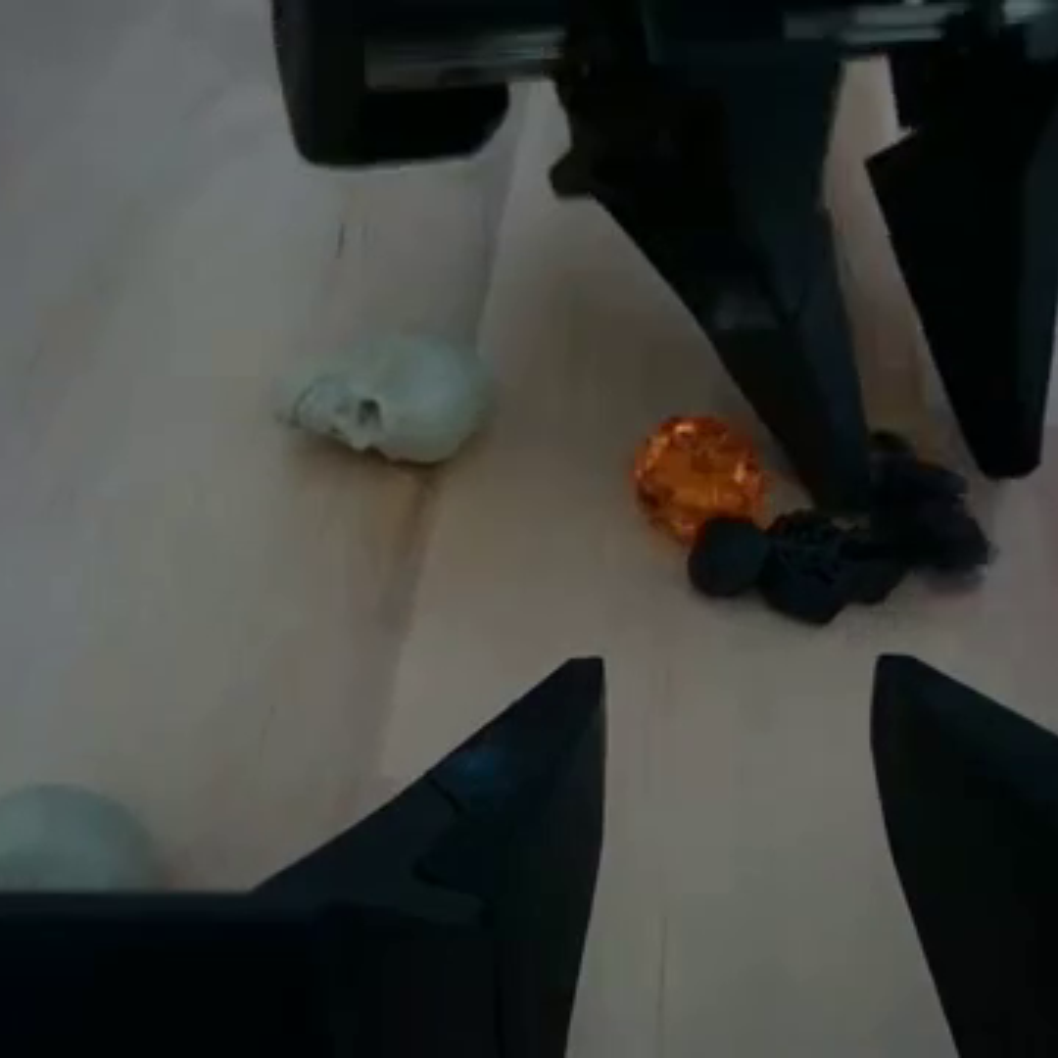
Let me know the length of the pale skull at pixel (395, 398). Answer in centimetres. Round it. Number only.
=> 3
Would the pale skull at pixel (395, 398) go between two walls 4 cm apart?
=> Yes
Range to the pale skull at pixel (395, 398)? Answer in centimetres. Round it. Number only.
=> 15
